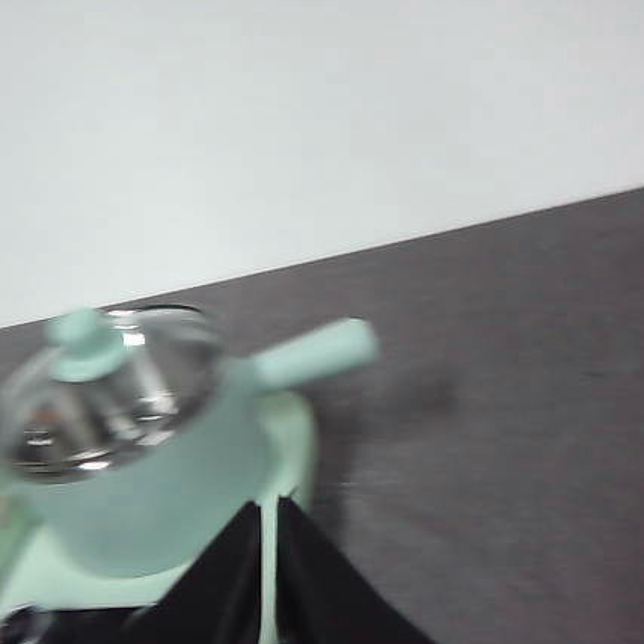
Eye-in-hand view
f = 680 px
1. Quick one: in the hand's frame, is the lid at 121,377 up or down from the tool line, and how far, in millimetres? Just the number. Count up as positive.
-78
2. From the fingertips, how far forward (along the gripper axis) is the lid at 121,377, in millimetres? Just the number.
254
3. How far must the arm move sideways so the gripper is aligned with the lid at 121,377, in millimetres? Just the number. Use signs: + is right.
-83
